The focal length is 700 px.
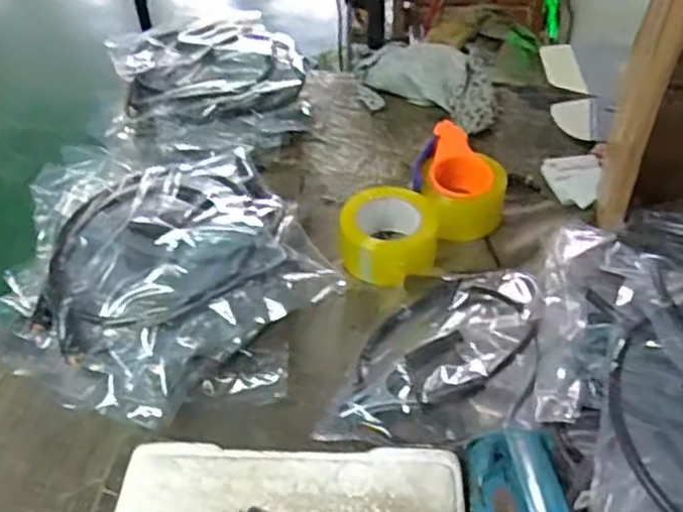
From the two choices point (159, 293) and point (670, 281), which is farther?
point (159, 293)

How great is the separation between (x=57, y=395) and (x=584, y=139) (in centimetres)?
78.0

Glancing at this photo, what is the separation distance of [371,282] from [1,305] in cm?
41.5

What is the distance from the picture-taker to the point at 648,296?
583mm

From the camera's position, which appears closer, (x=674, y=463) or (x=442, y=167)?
(x=674, y=463)

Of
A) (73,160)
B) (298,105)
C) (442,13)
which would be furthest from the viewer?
(442,13)

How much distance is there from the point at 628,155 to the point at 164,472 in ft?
1.777

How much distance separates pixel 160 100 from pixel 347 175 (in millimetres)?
287

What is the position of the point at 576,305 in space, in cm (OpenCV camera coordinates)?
(20.0, 4.3, 59.9)

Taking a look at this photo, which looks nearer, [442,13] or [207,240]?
[207,240]

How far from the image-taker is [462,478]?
0.601 metres

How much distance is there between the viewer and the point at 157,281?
0.699m

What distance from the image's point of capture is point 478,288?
2.491 ft

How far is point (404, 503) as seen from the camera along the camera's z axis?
0.574 meters

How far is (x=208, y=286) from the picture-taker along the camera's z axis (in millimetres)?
687

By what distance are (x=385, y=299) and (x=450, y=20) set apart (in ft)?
4.745

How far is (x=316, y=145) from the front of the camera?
106.6 centimetres

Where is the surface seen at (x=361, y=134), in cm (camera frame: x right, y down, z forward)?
(3.1, -19.1, 109.0)

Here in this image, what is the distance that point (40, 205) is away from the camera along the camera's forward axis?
789 mm

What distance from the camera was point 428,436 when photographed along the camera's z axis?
655 mm

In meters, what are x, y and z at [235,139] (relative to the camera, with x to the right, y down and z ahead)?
(-0.145, -0.160, 0.950)

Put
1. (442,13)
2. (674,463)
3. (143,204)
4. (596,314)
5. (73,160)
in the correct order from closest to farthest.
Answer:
(674,463) → (596,314) → (143,204) → (73,160) → (442,13)

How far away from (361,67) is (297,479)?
752 millimetres
